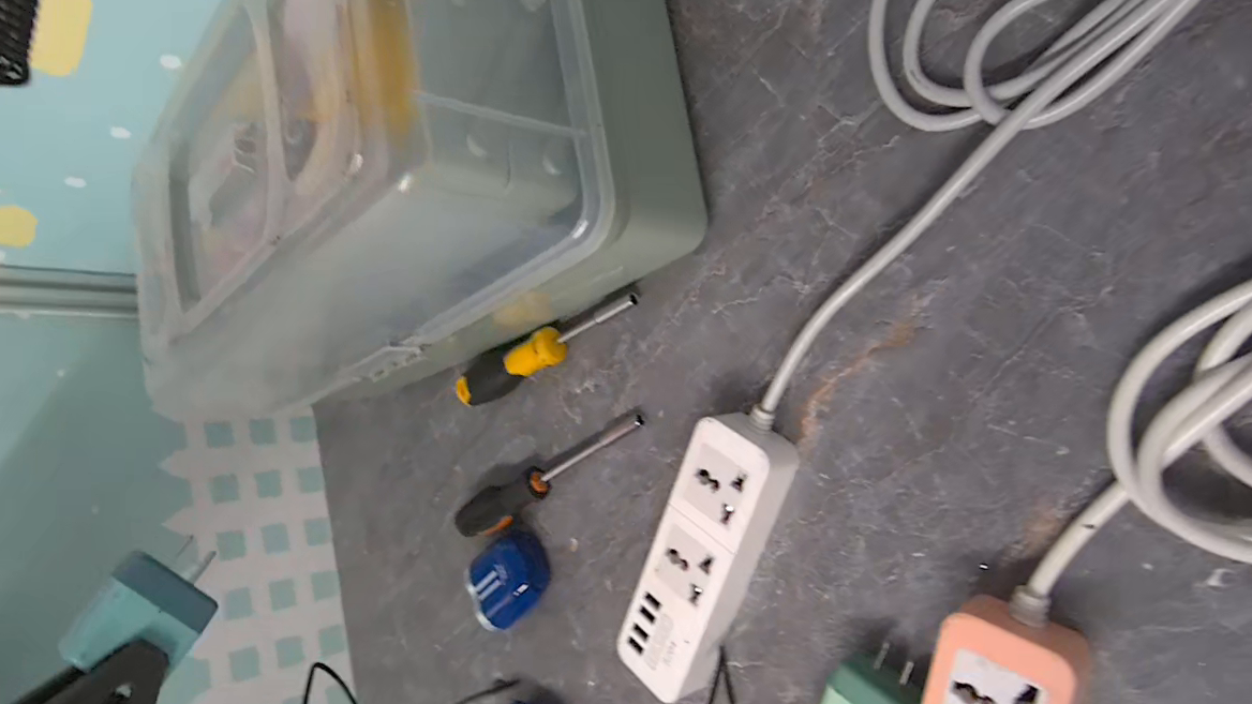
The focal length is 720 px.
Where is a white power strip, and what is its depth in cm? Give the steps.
Position in the image: (739, 465)
Endpoints: (649, 688), (754, 426)
Span in the image = √((754 - 649)² + (688 - 426)²) = 282 px
True span ≈ 16.2 cm
Depth = focal length · true span / span in the image = 720 · 16.2 / 282 = 41.4 cm
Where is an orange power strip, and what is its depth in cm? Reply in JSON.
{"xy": [1003, 692], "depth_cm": 29.3}
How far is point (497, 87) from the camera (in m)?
0.328
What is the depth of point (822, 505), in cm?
38.3
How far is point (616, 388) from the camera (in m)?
0.489
